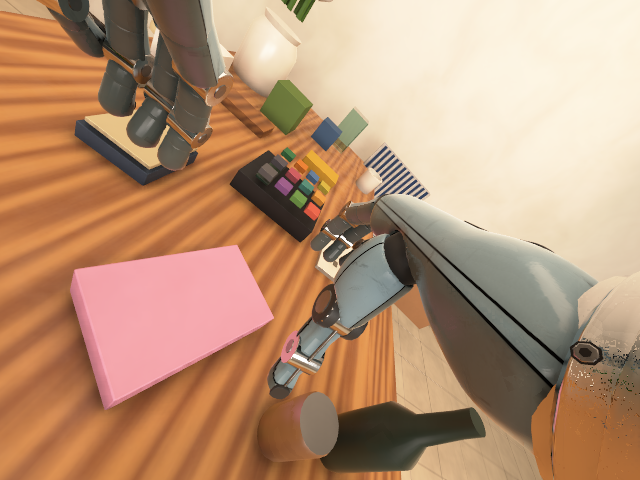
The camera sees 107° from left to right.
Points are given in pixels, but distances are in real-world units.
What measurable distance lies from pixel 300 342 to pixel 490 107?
192.2 centimetres

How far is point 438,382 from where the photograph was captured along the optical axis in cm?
210.1

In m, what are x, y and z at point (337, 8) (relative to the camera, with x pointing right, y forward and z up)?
(0.100, 1.364, 1.320)

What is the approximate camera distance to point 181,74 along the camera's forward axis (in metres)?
0.09

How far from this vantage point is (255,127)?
77.1cm

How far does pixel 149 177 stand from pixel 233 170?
8.60 inches

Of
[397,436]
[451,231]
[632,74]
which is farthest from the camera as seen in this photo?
[632,74]

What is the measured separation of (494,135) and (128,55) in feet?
6.49

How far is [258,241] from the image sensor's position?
520 mm

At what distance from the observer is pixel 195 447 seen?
27.1 cm

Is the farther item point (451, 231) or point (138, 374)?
point (138, 374)

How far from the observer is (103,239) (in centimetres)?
32.7

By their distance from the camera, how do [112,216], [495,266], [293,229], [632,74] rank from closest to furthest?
1. [495,266]
2. [112,216]
3. [293,229]
4. [632,74]

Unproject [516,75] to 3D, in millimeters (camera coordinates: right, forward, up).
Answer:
(1126, 1371, 942)

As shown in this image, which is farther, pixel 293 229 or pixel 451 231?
pixel 293 229

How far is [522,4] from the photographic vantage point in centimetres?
121.9

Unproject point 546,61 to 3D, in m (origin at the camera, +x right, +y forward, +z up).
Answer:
(1.245, 1.315, 0.981)

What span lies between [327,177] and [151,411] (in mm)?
788

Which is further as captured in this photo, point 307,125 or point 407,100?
point 407,100

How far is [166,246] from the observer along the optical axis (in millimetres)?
379

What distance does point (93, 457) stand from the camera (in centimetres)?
22.2

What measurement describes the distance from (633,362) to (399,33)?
1.84 meters

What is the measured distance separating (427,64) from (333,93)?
58.0cm
